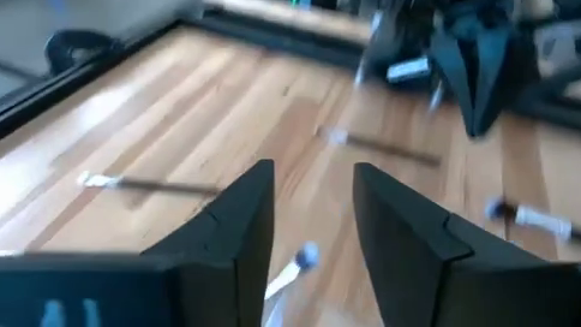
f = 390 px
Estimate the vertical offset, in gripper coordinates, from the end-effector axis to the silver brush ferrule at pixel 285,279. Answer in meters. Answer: 0.170 meters down
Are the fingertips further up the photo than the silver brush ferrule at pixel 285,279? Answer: yes
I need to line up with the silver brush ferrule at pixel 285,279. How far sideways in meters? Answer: 0.011 meters to the left
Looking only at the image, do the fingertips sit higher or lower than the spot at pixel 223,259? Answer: higher
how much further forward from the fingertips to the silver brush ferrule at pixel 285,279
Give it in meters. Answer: 0.146 meters
